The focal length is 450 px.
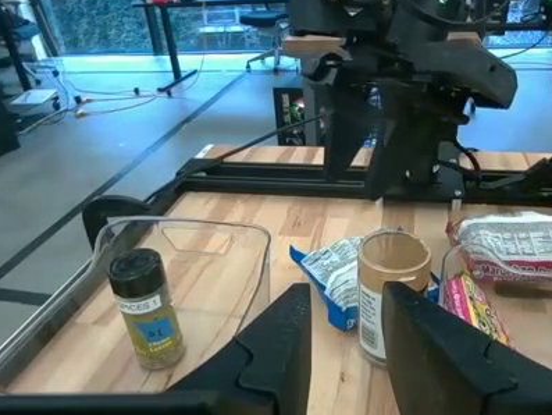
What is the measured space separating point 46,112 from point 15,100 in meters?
0.25

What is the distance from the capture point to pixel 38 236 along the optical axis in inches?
94.72

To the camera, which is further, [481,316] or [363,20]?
[481,316]

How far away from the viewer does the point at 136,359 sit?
0.43 meters

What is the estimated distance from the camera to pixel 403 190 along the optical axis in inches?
24.95

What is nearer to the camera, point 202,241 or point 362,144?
point 362,144

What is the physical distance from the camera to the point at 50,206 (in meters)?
2.68

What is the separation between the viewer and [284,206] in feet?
2.17

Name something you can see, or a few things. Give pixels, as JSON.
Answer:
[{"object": "cup", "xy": [373, 295]}]

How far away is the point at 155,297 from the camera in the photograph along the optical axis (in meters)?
0.38

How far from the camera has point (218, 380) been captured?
0.06m

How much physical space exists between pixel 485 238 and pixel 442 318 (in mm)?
429

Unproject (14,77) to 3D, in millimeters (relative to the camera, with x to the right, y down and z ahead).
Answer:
(-2611, -1301, 4759)

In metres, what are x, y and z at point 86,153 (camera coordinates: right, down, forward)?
(-1.347, -0.380, 3.352)

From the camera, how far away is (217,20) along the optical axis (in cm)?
483.4

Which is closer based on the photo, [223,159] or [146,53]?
[223,159]

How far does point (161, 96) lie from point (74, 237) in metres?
2.45

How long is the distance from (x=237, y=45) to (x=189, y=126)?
68.27 inches
